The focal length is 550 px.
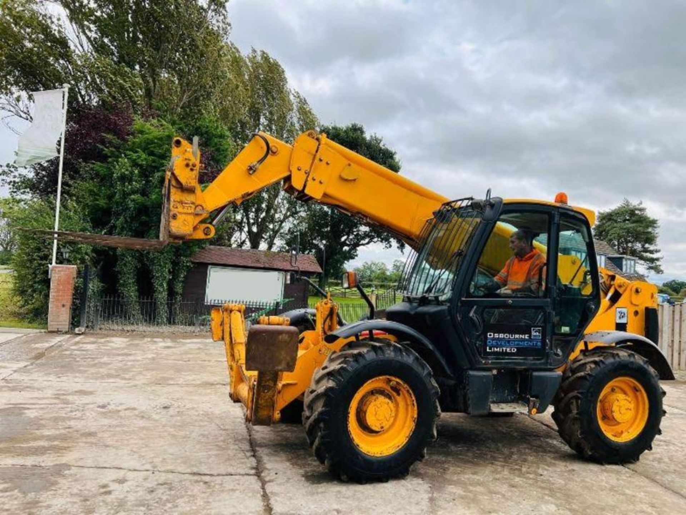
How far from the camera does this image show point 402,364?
170 inches

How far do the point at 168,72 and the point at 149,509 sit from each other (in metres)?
20.1

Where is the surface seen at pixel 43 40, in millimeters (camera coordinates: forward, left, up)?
(19438, 10612, 7672)

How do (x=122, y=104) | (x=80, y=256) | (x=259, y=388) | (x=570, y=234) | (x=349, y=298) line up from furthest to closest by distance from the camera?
(x=122, y=104), (x=80, y=256), (x=349, y=298), (x=570, y=234), (x=259, y=388)

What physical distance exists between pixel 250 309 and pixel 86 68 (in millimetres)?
10371

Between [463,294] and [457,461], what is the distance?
5.06 feet

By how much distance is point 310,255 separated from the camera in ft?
82.5

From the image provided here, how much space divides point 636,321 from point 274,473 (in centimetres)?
420

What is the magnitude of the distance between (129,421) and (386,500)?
325 centimetres

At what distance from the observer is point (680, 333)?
37.5ft

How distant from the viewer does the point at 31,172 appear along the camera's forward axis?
20547mm

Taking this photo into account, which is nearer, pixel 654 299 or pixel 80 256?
pixel 654 299

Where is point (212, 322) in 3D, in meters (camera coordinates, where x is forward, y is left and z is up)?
(5.75, 1.37, -0.68)

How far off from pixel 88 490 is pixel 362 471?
6.41 feet

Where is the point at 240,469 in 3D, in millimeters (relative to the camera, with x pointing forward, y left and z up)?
(4441, 827, -1713)

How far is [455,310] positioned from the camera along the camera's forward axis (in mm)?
4711

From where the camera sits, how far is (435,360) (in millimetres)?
4914

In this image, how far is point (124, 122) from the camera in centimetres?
1798

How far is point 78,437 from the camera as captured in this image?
5168 mm

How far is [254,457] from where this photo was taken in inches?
188

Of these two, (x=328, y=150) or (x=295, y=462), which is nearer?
(x=295, y=462)

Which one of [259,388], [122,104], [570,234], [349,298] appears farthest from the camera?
[122,104]
